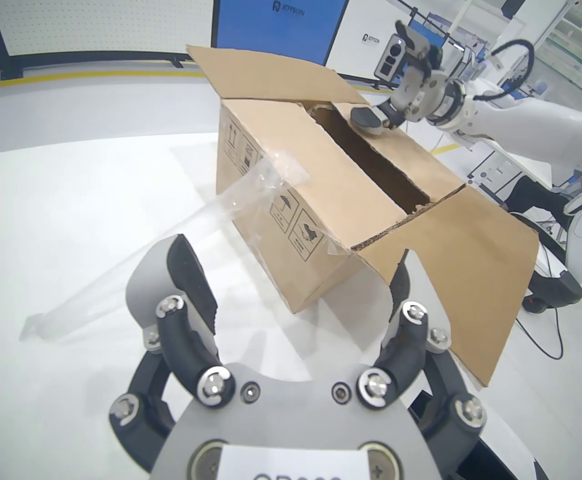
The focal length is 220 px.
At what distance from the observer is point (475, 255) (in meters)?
0.199

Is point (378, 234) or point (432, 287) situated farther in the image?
point (378, 234)

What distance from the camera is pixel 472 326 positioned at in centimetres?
14.5

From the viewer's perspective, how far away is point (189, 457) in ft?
0.149

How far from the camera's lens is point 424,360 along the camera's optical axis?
2.80 inches

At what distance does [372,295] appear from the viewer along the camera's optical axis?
35.4 centimetres

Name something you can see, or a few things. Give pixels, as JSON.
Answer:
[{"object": "clear strip", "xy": [108, 289]}]

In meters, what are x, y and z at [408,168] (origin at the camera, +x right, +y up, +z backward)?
(0.158, 0.100, -0.302)

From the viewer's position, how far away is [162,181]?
354mm

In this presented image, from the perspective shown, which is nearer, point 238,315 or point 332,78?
point 238,315

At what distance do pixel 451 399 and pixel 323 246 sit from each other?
0.137 meters

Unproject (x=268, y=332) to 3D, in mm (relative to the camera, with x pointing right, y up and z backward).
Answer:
(-34, -115, -269)

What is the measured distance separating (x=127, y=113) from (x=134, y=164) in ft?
4.735

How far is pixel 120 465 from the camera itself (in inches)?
6.54

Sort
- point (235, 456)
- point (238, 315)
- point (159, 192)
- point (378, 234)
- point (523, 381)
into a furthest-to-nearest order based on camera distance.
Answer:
point (523, 381)
point (159, 192)
point (238, 315)
point (378, 234)
point (235, 456)

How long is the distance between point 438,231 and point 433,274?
0.208 feet

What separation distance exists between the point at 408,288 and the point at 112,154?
1.554 feet

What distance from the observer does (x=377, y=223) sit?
7.87 inches
